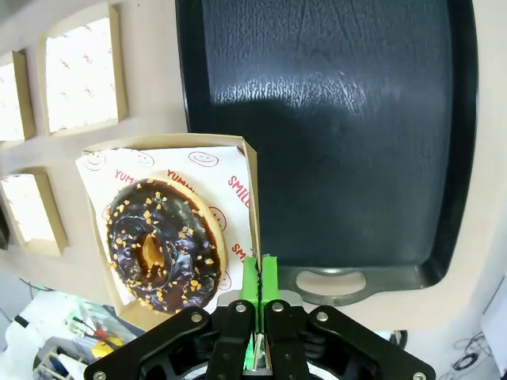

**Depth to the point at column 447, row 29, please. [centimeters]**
20.4 cm

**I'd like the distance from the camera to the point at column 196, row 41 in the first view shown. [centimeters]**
25.1 cm

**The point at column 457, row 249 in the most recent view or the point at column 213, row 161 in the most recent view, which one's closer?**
the point at column 213, row 161 in the most recent view

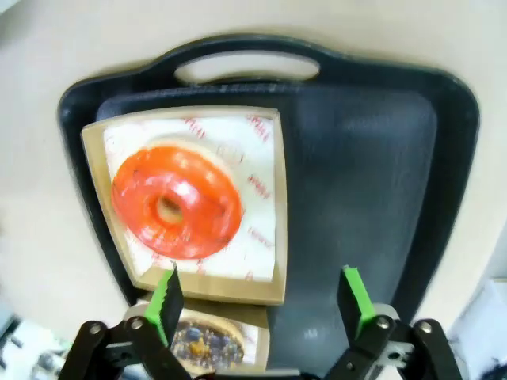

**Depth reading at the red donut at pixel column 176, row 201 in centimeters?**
18.0 cm

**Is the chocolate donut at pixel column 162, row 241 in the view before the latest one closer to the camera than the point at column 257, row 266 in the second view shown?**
yes

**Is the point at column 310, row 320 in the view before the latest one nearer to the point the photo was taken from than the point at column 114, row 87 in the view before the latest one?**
yes

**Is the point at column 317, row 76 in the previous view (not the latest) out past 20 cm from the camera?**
yes

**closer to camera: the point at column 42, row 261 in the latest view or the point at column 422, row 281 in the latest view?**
the point at column 422, row 281 in the latest view

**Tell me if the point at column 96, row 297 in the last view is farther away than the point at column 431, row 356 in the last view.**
yes

